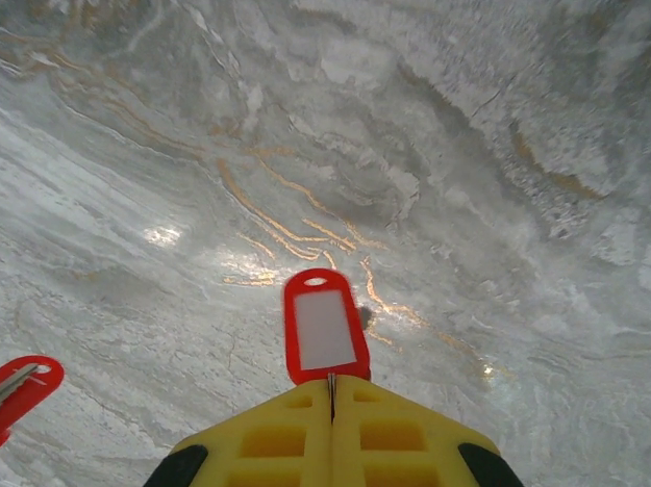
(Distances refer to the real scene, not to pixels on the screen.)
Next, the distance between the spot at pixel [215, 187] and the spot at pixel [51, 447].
around 0.196m
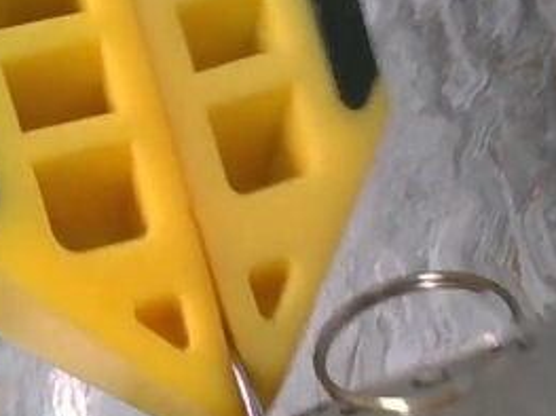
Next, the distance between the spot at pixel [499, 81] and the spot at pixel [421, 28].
around 0.050m
